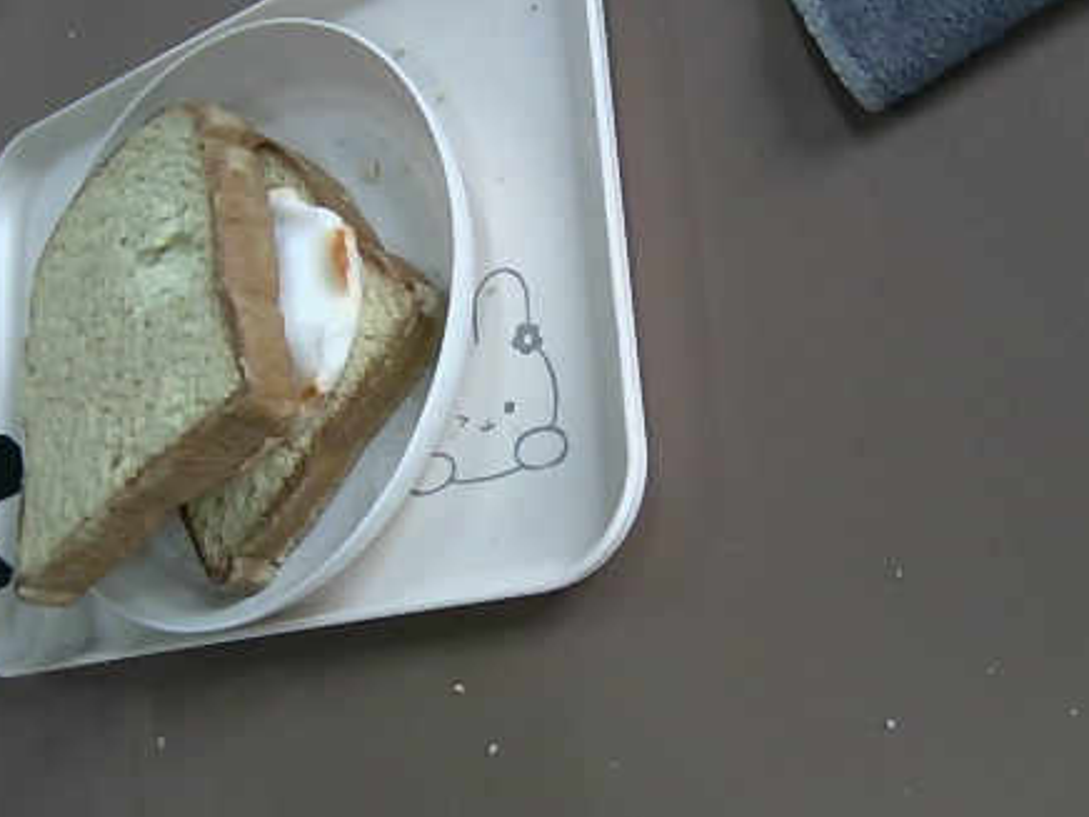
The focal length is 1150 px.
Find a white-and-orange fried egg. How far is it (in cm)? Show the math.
Pixel: (305, 268)
Opposite edges: (312, 204), (333, 386)
Span in pixels = √((333 − 312)² + (386 − 204)²) = 183 px
Real span ≈ 5.7 cm
Depth = focal length × real span ÷ span in pixels = 1150 × 5.7 ÷ 183 = 35.8 cm
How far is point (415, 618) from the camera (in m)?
0.346
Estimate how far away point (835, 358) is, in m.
0.290
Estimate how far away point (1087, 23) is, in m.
0.271
